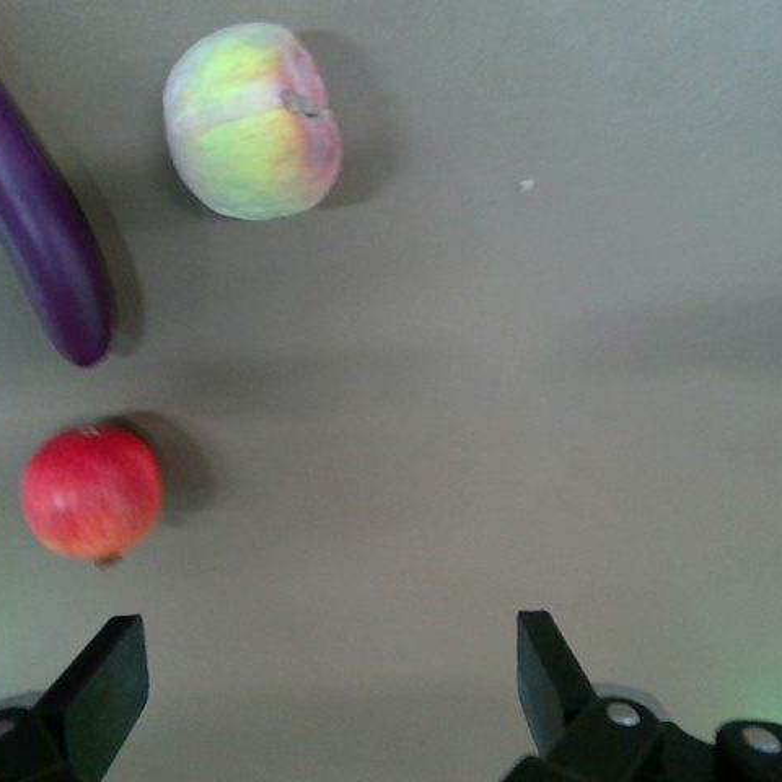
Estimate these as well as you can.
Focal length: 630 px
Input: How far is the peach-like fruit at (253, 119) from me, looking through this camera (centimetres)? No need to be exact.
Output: Roughly 24cm
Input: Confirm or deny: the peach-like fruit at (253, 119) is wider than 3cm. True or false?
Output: True
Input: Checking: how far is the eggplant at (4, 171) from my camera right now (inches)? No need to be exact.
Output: Roughly 11in
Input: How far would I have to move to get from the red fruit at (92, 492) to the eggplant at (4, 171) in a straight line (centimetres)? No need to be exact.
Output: Roughly 17cm
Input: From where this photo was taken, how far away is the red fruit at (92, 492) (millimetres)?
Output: Roughly 342mm
